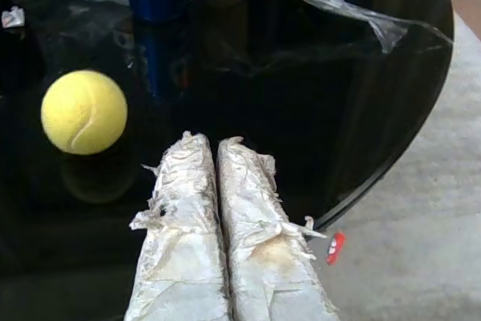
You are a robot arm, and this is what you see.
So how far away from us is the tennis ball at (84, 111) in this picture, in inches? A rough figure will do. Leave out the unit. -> 13
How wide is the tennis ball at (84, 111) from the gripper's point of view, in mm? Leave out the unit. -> 64
